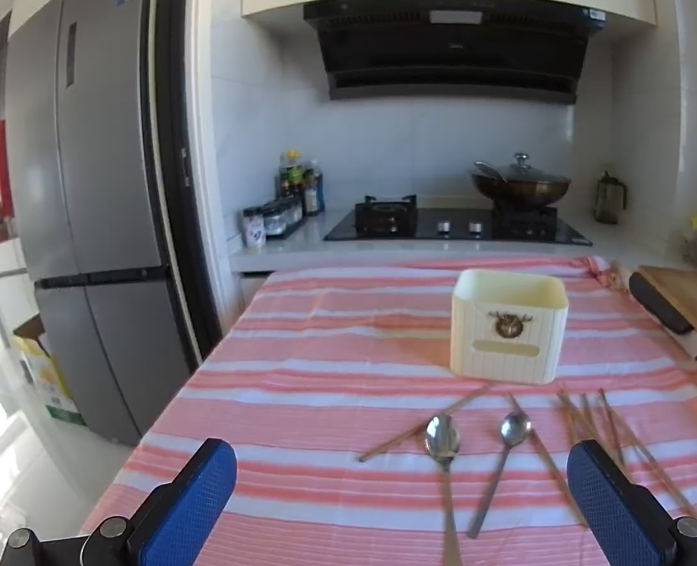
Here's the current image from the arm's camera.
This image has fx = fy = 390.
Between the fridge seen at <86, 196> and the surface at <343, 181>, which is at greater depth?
surface at <343, 181>
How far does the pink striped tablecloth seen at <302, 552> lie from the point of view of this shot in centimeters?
30.2
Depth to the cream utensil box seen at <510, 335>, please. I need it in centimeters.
48.9
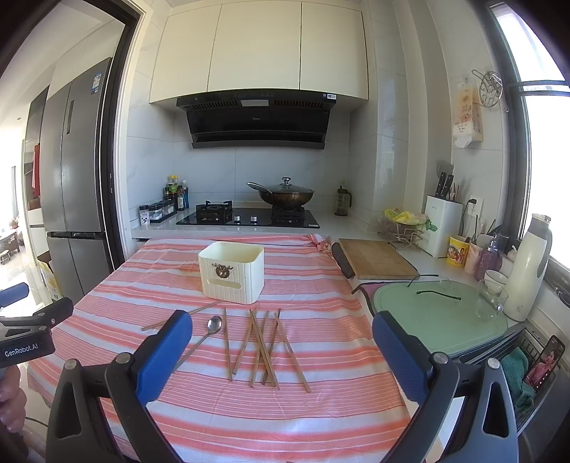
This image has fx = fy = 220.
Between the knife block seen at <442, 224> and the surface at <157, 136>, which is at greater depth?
surface at <157, 136>
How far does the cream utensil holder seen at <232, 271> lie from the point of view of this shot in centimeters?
53.4
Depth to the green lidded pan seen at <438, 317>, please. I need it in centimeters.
38.5
